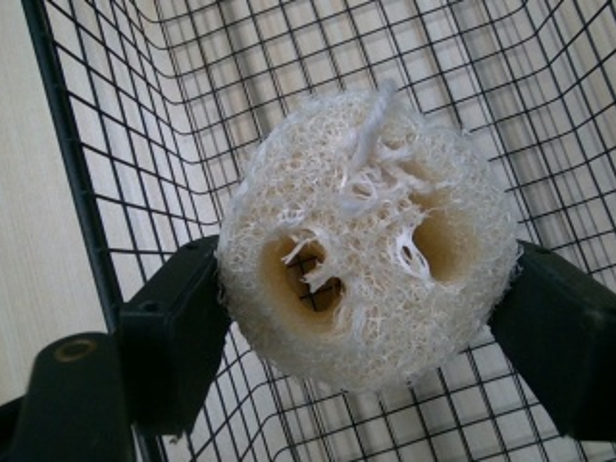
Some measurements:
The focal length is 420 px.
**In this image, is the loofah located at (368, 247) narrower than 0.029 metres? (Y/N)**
N

